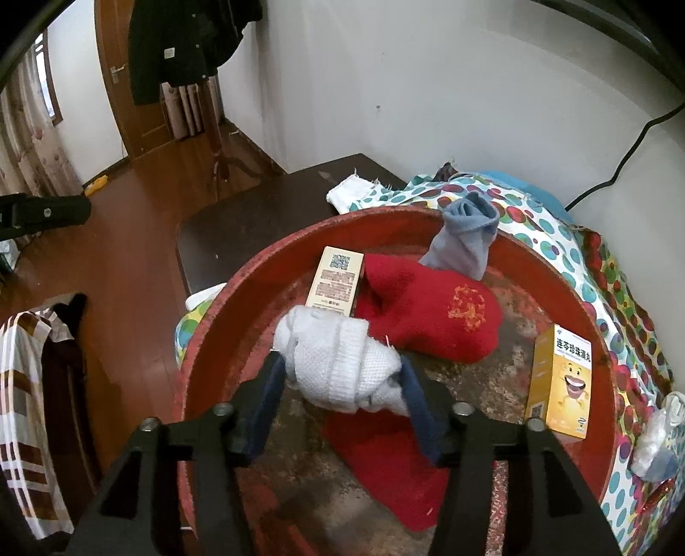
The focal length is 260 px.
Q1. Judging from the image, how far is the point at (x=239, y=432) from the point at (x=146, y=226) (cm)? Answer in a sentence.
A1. The vector from the point at (x=239, y=432) to the point at (x=146, y=226) has a length of 156.9 cm.

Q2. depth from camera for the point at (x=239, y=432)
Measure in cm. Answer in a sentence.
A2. The depth of the point at (x=239, y=432) is 6.6 cm.

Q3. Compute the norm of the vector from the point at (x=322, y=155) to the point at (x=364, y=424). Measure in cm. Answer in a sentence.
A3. The point at (x=364, y=424) lies at a distance from the point at (x=322, y=155) of about 86.6 cm.

